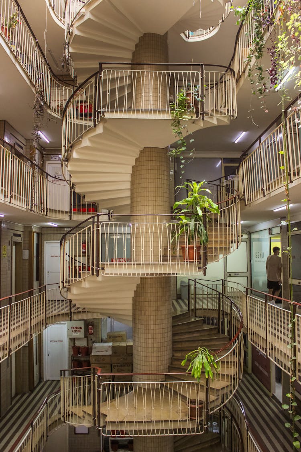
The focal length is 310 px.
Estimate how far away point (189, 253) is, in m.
5.020
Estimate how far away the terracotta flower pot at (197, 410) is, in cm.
497.7
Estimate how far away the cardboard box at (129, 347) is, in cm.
810.9
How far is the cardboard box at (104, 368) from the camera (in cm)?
794.9
